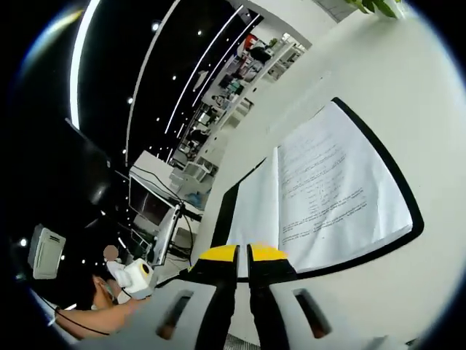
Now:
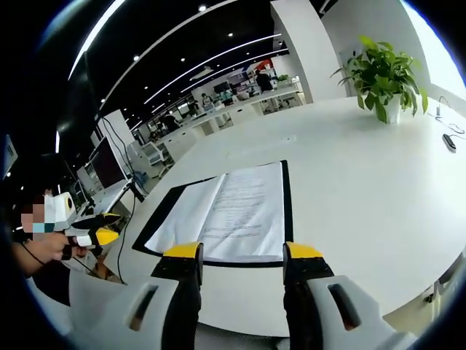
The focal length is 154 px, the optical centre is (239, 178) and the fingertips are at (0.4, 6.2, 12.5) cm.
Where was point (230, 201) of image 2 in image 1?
[300, 176]
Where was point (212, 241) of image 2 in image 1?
[302, 242]
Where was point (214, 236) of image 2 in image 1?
[301, 234]
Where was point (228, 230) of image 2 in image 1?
[317, 218]
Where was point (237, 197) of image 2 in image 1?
[306, 166]
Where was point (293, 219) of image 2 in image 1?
[396, 163]
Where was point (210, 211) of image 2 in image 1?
[279, 201]
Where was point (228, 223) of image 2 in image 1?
[312, 207]
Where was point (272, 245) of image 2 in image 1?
[393, 212]
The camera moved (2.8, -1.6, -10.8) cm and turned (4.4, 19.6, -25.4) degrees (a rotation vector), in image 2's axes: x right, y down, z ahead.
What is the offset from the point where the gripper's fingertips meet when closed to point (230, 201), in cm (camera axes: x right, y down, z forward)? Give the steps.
Same point in image 1: (300, 176)
Lens distortion: too large to triangulate
Depth by eye ~ 37.7 cm
Right of the camera ~ -2.1 cm
Down from the camera ~ 5.8 cm
From the fingertips = (right, down, depth) - fingertips = (-2.1, 5.8, 37.7) - (0.4, 6.2, 12.5) = (-2.5, -0.4, 25.2) cm
Would closing now pinch that exact spot? no
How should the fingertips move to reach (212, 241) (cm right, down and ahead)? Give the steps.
Same point in image 1: (302, 242)
Lens distortion: too large to triangulate
Depth by eye ~ 28.8 cm
Right of the camera ~ -5.3 cm
Down from the camera ~ 12.8 cm
From the fingertips = (right, down, depth) - fingertips = (-5.3, 12.8, 28.8) - (0.4, 6.2, 12.5) = (-5.7, 6.6, 16.3) cm
Would closing now pinch that exact spot? no
